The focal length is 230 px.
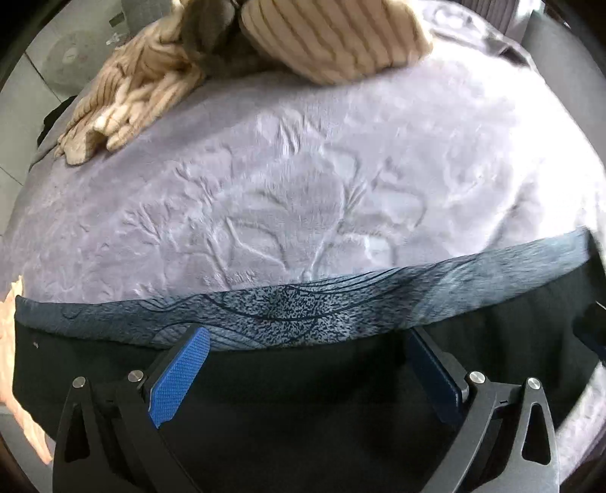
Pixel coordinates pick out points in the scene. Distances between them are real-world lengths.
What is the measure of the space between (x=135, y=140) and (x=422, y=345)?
34.6 cm

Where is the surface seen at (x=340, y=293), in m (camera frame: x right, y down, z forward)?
(0.020, 0.019, 0.125)

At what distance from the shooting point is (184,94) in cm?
23.4

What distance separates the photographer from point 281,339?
0.409ft

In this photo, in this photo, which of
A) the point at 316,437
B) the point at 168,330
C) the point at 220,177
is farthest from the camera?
the point at 220,177

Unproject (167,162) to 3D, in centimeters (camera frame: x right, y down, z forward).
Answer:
(-12.9, -9.1, 18.0)

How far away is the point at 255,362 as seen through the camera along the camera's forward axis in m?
0.121

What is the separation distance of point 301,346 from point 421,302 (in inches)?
2.77

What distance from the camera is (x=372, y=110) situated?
0.561 ft

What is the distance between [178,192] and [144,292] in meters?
0.083

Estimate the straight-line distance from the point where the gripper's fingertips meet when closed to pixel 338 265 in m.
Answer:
0.037

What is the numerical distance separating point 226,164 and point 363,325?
15.2 centimetres

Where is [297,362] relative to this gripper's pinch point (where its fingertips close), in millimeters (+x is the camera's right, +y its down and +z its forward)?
(-4, 21, -12)

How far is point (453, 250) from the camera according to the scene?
0.132m

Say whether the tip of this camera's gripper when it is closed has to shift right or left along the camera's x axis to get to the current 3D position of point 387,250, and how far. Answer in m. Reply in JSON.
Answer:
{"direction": "right", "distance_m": 0.050}

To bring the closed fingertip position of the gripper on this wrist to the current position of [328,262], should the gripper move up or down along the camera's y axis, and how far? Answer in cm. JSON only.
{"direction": "up", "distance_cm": 3.3}

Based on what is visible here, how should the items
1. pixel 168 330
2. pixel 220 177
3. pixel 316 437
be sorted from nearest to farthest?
pixel 316 437
pixel 168 330
pixel 220 177

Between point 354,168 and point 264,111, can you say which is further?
point 264,111

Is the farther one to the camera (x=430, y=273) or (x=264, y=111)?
(x=264, y=111)

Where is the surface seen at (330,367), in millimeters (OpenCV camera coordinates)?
(14, 57, 115)

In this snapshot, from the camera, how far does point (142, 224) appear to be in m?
0.162

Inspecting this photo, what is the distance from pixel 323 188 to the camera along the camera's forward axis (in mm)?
148

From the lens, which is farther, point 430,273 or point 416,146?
point 416,146

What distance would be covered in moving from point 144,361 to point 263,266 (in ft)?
0.370

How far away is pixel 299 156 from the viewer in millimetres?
160

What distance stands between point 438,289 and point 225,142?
193mm

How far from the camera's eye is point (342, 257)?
0.443 ft
